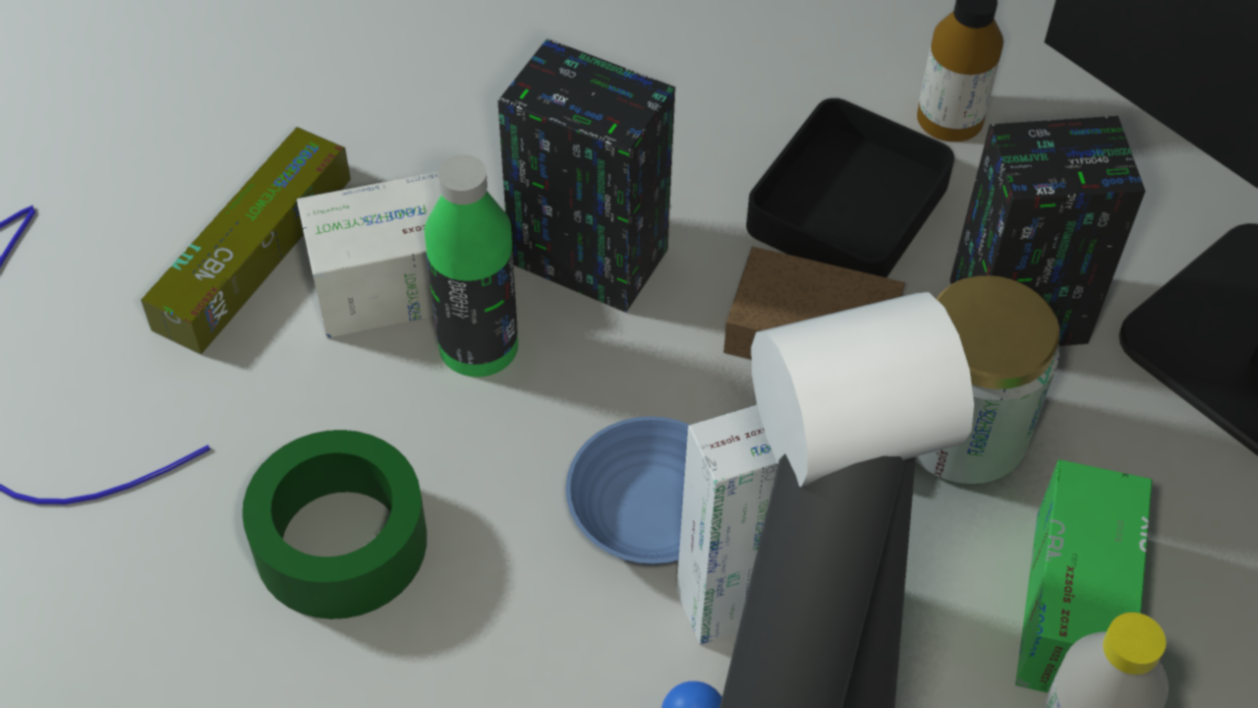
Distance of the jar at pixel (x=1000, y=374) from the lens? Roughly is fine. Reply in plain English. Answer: Looks like 42 inches.
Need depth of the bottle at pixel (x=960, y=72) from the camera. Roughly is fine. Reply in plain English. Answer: Estimated at 51 inches.
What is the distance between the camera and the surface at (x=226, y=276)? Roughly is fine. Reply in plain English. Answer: Roughly 48 inches from the viewpoint.
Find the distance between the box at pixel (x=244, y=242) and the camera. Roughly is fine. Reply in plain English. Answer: About 49 inches.
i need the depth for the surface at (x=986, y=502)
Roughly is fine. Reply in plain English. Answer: 46 inches.
